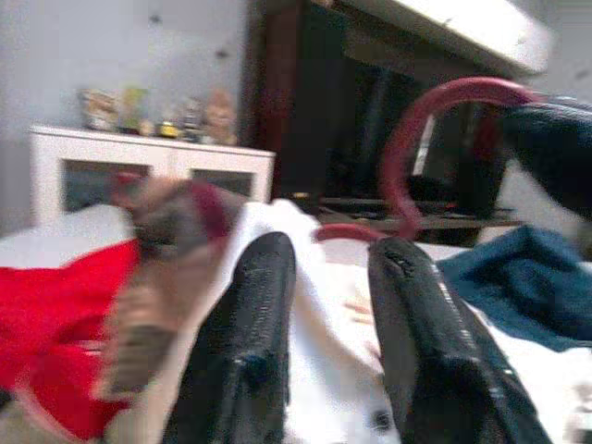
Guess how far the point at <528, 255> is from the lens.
About 650 mm.
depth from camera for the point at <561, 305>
About 569 mm.
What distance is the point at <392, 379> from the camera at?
About 73 mm.
